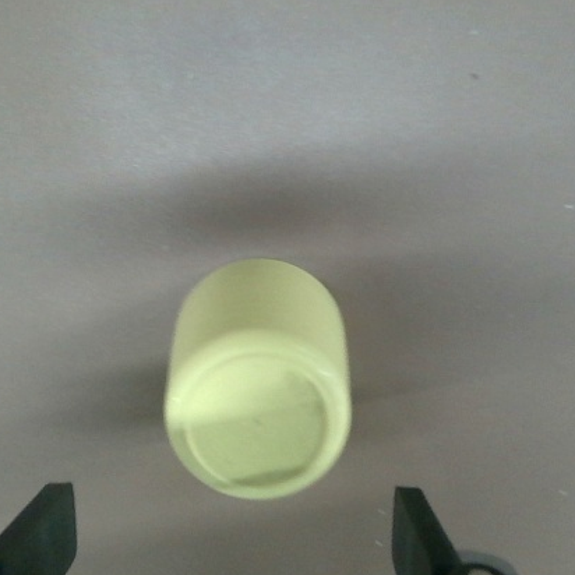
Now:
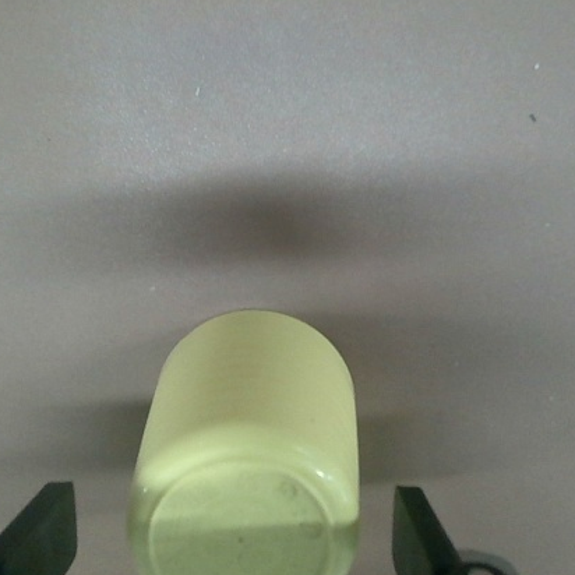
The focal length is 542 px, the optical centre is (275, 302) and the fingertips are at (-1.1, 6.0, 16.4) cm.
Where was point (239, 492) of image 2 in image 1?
[252, 383]
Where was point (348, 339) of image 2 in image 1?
[344, 297]
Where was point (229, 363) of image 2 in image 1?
[236, 296]
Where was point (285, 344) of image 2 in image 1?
[282, 279]
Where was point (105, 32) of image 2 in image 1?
[108, 30]
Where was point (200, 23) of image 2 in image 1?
[187, 16]
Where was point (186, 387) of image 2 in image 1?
[201, 316]
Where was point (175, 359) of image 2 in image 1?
[188, 301]
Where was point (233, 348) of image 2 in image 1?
[239, 286]
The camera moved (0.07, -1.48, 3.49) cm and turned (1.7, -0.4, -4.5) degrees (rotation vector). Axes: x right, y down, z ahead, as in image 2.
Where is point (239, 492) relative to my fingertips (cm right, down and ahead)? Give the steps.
Same point in image 1: (252, 383)
Lens distortion: small
With the camera's turn undone = (252, 383) rotated by (-1.7, 0.4, 4.5) degrees = (249, 398)
Parallax in y = 398 − 492 = -94 px
Pixels from centre = 398 − 302 = 96 px
Depth = (focal length × move down − pixels from centre × move ahead) ÷ parallax = (542 × (-1.48) − 96 × 3.49) ÷ (-94) = (-802.16 − 335.04) ÷ (-94) = -1137.2 ÷ (-94) = 12.1 cm
Right of the camera = (x − centre x) × depth ÷ focal length = (239 − 275) × 12.1 ÷ 542 = -0.8 cm
Down from the camera = (y − centre y) × depth ÷ focal length = (492 − 302) × 12.1 ÷ 542 = 4.2 cm
Offset = (right, down, depth) − fingertips = (-0.8, 4.2, 12.1) − (-1.1, 6.0, 16.4) = (0.3, -1.8, -4.3) cm
Would the fingertips close on that exact spot? no
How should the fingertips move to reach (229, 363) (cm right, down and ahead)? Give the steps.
Same point in image 1: (236, 296)
Lens distortion: small
With the camera's turn undone = (236, 296) rotated by (-1.7, 0.4, 4.5) degrees = (240, 309)
Parallax in y = 309 − 363 = -54 px
Pixels from centre = 309 − 302 = 7 px
Depth = (focal length × move down − pixels from centre × move ahead) ÷ parallax = (542 × (-1.48) − 7 × 3.49) ÷ (-54) = (-802.16 − 24.43) ÷ (-54) = -826.59 ÷ (-54) = 15.3 cm
Right of the camera = (x − centre x) × depth ÷ focal length = (229 − 275) × 15.3 ÷ 542 = -1.3 cm
Down from the camera = (y − centre y) × depth ÷ focal length = (363 − 302) × 15.3 ÷ 542 = 1.7 cm
Offset = (right, down, depth) − fingertips = (-1.3, 1.7, 15.3) − (-1.1, 6.0, 16.4) = (-0.2, -4.3, -1.1) cm
Would the fingertips close on that exact spot? no
